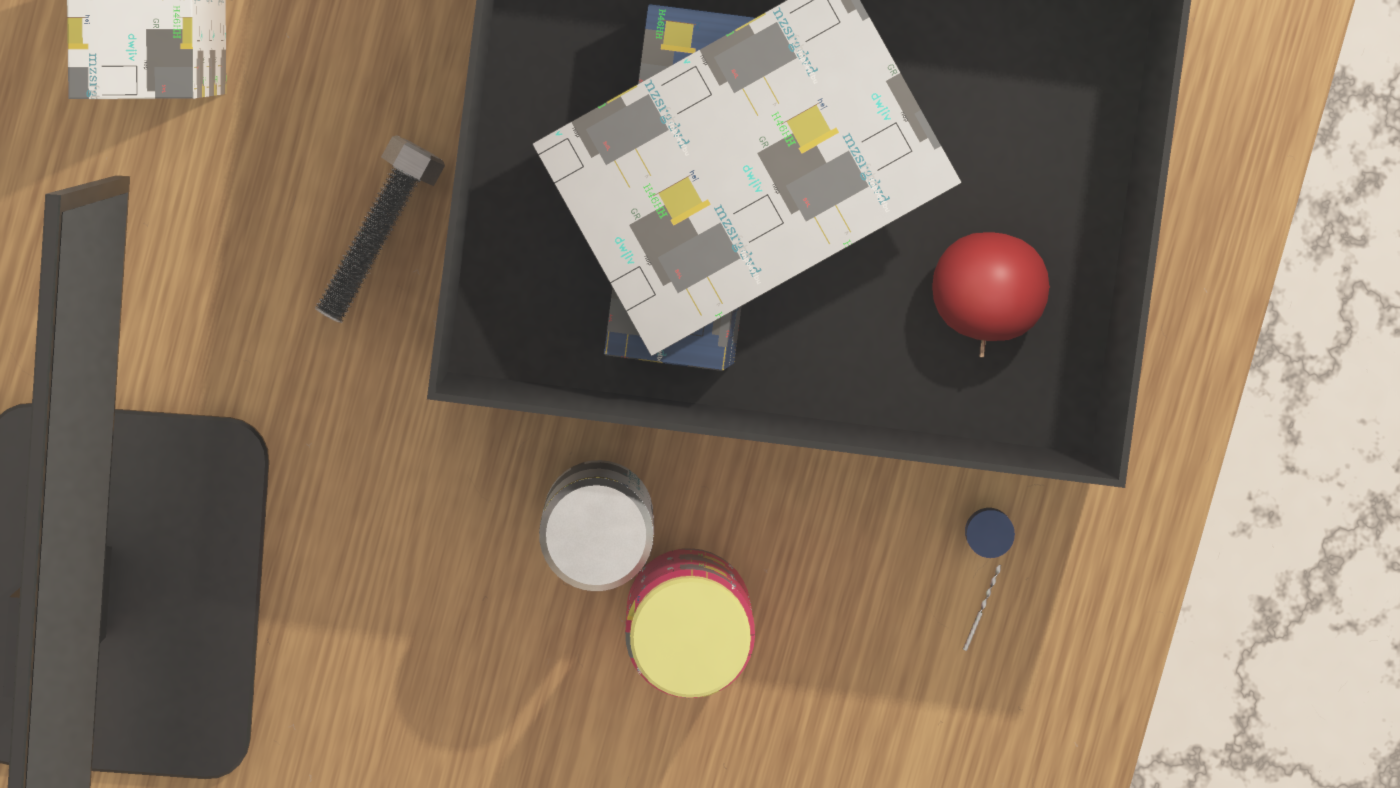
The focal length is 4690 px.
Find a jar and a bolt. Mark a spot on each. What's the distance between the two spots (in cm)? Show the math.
Jar: pixel (689, 623), depth ≈ 270.1 cm
Bolt: pixel (379, 222), depth ≈ 279.8 cm
Offset across the image ≈ 29.9 cm
Depth offset = 279.8 - 270.1 = 9.7 cm
Straight-line distance = √(offset across the image² + depth offset²) = √(29.9² + 9.7²) = 31.4 cm
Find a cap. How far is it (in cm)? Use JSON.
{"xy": [989, 532], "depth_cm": 282.0}
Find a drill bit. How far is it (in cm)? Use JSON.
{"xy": [980, 612], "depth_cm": 283.8}
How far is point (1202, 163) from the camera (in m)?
2.822
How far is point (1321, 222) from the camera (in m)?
3.619
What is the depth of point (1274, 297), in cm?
362.3
